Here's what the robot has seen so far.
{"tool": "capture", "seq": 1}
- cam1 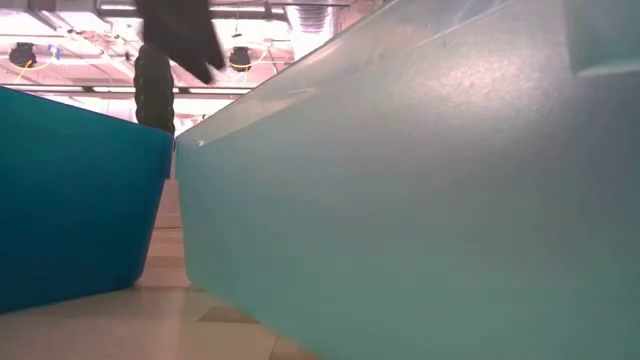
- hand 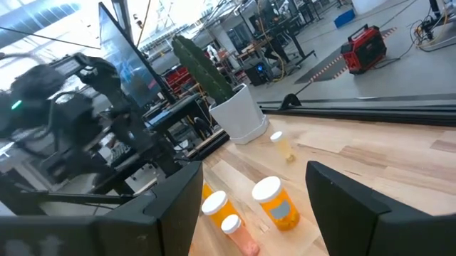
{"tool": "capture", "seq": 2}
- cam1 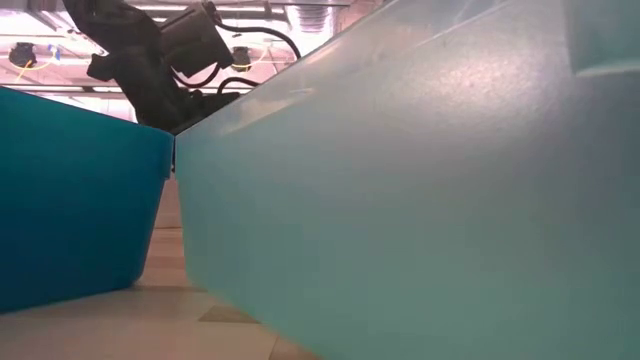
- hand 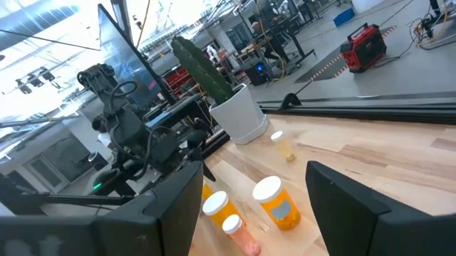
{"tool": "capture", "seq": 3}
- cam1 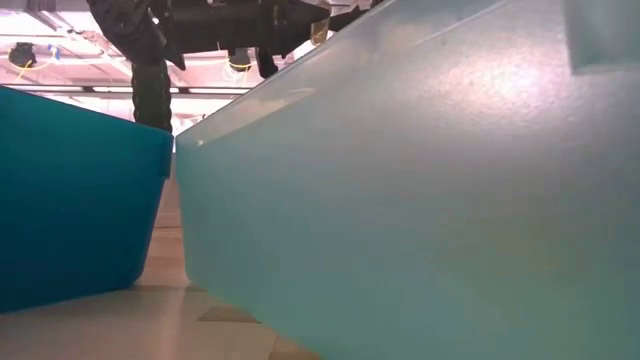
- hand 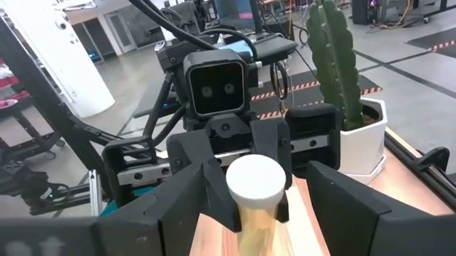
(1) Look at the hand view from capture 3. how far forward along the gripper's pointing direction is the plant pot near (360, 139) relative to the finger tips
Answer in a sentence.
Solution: The forward offset of the plant pot near (360, 139) from the gripper's fingertips along the approach axis is 29.1 cm.
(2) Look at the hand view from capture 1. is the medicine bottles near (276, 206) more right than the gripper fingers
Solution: yes
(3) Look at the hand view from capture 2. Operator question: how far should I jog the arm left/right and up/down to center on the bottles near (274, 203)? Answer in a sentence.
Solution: Pointing the fingers straight at the bottles near (274, 203) calls for a shift of 4.8 cm right and 14.6 cm down.
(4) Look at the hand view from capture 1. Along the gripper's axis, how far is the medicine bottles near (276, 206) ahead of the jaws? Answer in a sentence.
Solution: The medicine bottles near (276, 206) lie ahead of the gripper tips, along the gripper axis, by 15.8 cm.
